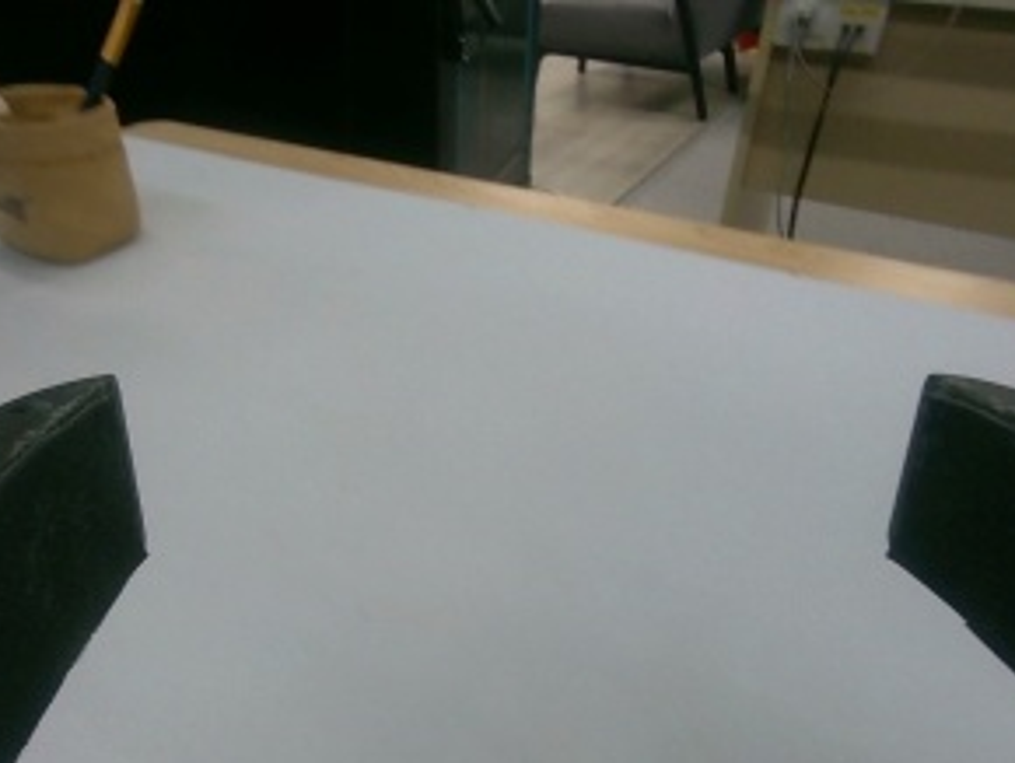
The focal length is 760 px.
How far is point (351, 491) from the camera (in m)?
0.274
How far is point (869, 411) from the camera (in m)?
0.315
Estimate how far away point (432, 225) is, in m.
0.468
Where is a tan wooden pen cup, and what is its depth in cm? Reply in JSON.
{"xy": [57, 194], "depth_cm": 39.6}
